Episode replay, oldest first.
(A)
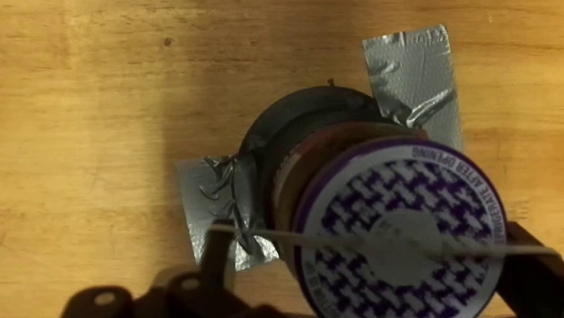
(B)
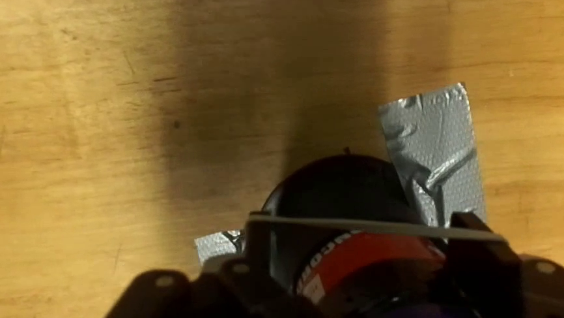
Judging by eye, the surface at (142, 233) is 26.2 cm from the camera.
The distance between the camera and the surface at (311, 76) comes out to 24.8 cm.
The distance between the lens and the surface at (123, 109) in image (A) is 25.9 cm.
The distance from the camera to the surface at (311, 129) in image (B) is 25.5 cm.
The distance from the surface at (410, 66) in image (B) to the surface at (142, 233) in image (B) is 16.9 cm.
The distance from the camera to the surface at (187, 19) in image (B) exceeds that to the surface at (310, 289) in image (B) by 5.6 cm.
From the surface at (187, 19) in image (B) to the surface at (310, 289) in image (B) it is 14.3 cm.
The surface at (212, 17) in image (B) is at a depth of 23.8 cm.
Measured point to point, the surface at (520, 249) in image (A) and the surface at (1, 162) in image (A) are 25.2 cm apart.
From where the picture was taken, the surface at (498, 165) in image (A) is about 28.1 cm away.
